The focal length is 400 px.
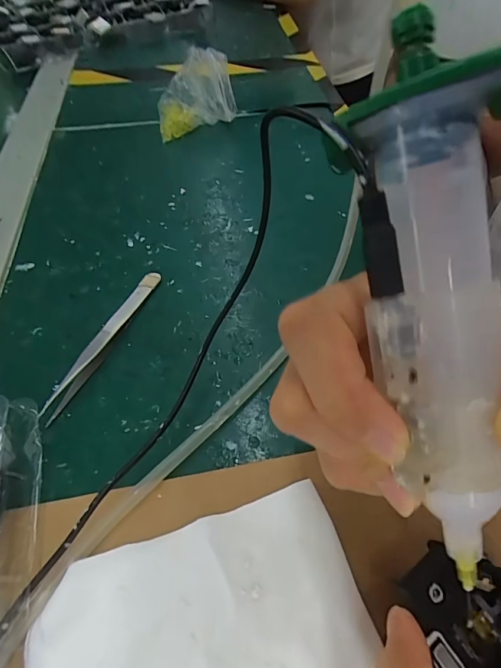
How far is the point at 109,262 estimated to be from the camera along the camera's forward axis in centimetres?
28.2

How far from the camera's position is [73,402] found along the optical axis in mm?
216

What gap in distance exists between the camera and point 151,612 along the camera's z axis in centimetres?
15.1

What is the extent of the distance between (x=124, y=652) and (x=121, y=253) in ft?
0.756

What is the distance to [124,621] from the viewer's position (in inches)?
5.89

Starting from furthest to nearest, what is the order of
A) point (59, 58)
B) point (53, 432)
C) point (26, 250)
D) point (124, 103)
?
point (59, 58)
point (124, 103)
point (26, 250)
point (53, 432)

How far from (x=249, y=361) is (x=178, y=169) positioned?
0.675ft

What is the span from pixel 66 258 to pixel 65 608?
21.7 cm

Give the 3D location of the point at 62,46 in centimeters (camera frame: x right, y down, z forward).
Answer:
(-23.2, -35.5, 48.9)

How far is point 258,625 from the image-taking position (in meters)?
0.149

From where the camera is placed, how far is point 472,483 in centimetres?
10.4

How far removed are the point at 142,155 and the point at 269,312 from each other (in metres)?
0.223

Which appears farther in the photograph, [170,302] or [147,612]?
[170,302]

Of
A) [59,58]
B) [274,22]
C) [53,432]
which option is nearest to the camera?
[53,432]

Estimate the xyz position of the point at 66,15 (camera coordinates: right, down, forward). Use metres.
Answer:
(-0.251, -0.434, 0.539)

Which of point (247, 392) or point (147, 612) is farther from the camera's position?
point (247, 392)

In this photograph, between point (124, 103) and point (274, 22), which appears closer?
point (124, 103)

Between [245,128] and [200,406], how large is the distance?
0.312 m

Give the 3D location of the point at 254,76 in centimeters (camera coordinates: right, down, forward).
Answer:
(0.5, -30.6, 47.1)

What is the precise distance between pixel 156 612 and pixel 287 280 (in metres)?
0.195

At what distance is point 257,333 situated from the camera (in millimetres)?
241

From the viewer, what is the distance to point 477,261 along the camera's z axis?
0.343 ft

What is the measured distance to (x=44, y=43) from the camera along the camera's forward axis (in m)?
0.487
